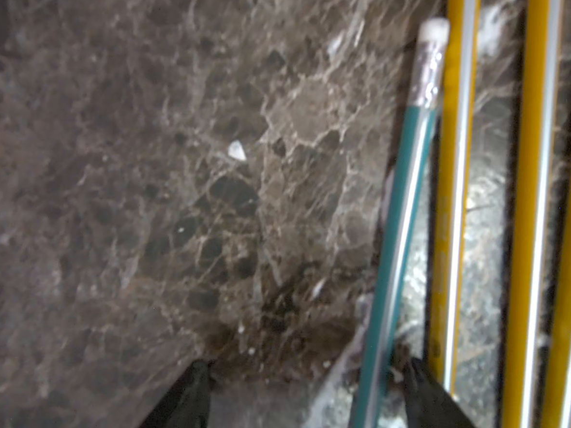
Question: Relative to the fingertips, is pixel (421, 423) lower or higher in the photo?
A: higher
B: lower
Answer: B

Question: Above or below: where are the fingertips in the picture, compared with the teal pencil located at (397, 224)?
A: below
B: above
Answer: A

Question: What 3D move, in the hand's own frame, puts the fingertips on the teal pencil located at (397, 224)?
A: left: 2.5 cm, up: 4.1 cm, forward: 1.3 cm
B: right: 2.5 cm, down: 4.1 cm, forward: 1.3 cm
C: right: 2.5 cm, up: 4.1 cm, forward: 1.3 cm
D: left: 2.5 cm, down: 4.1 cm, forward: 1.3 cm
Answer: C

